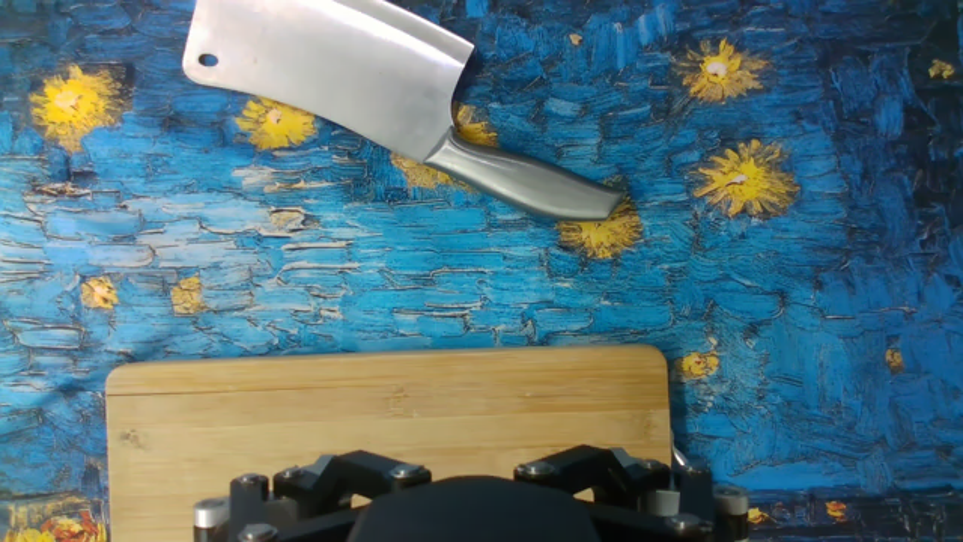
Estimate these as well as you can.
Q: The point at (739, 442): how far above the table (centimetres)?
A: 0.0
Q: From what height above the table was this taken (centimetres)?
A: 42.2
